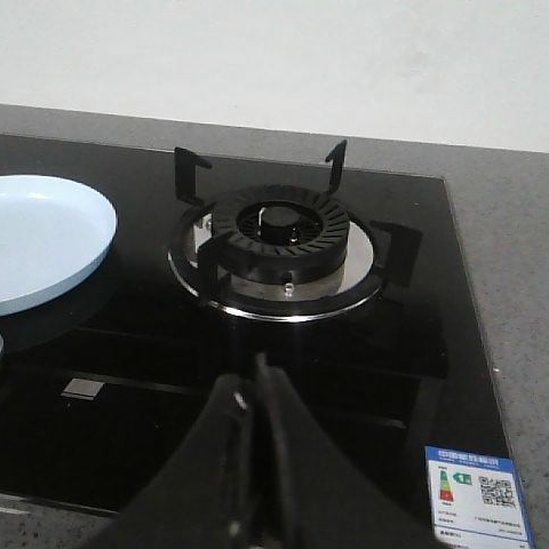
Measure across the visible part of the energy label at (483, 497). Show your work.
Actual size ≈ 4.7 cm
Opposite edges: (429, 497), (522, 497)
Size in the image = 522 - 429 = 93 px
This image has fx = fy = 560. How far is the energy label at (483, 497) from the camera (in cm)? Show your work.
Depth = focal length * actual size / size in the image = 560 * 4.7 / 93 = 28.3 cm
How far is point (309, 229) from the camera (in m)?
0.45
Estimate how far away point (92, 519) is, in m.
0.28
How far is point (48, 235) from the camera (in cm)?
46.5
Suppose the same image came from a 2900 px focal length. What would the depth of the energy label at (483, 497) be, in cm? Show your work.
Depth = focal length * actual size / size in the image = 2900 * 4.7 / 93 = 146.6 cm
